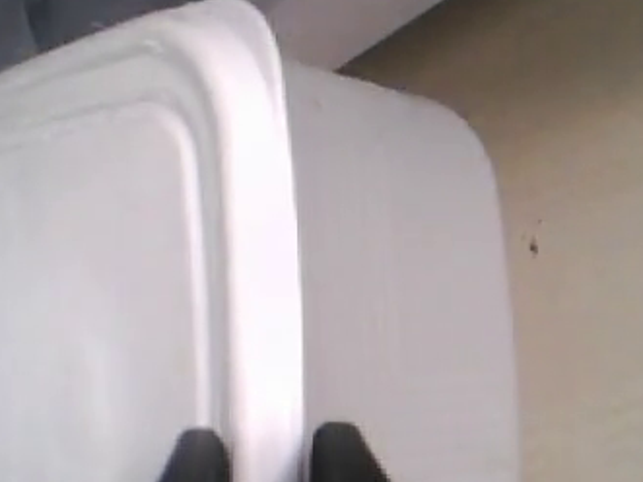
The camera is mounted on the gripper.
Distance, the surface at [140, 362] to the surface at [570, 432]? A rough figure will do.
10 cm

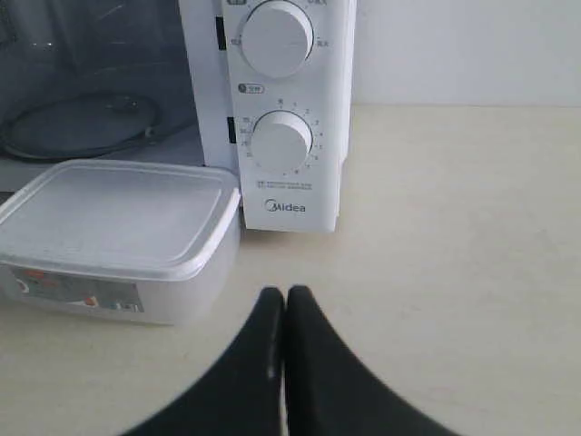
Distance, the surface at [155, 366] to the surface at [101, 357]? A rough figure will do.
4 cm

